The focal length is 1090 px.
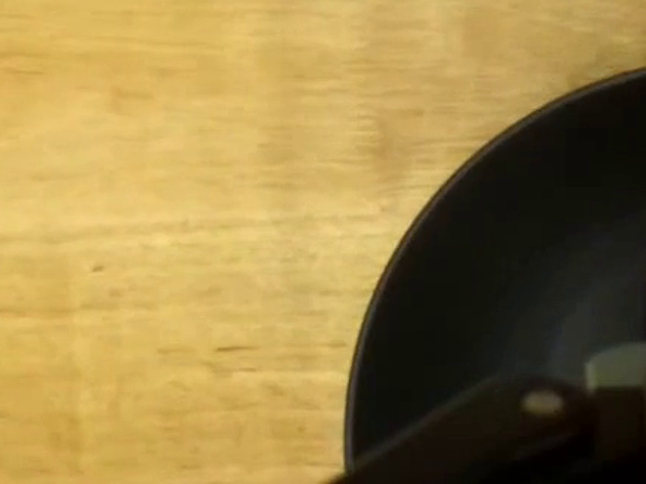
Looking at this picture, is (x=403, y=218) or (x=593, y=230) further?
(x=403, y=218)

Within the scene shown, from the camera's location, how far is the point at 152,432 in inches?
13.42

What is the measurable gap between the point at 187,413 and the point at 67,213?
0.07 metres

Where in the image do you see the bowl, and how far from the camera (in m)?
(520, 254), 0.263 m

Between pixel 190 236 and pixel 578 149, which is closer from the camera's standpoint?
pixel 578 149

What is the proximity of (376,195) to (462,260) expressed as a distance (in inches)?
2.38

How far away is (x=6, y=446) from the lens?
35.8 cm

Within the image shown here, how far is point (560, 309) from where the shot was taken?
10.77 inches

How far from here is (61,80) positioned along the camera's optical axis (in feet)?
1.12

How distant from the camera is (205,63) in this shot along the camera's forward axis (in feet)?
1.07

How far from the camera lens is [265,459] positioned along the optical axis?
0.33m

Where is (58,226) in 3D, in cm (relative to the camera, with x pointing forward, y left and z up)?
(34.6, 7.7, 0.5)

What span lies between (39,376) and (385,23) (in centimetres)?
15.0

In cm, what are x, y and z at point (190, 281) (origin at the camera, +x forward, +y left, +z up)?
(33.3, 3.7, -1.1)

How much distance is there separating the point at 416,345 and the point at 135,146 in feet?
0.39

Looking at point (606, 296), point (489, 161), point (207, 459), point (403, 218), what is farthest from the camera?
point (207, 459)

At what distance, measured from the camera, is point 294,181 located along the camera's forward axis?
0.32m

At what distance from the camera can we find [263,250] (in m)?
0.33
